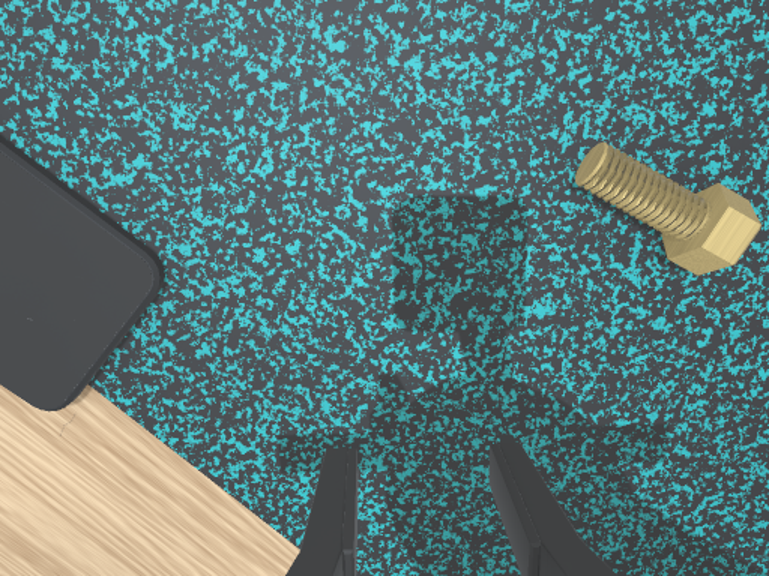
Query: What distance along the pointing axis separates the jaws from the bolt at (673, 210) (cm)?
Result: 7.0 cm.
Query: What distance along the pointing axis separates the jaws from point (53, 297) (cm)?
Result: 8.5 cm.
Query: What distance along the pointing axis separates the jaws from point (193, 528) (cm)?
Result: 9.3 cm.
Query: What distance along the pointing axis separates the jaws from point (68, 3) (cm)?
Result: 9.4 cm.
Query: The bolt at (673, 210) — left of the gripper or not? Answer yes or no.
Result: No.
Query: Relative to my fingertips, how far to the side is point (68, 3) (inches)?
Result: 4.2 in left.
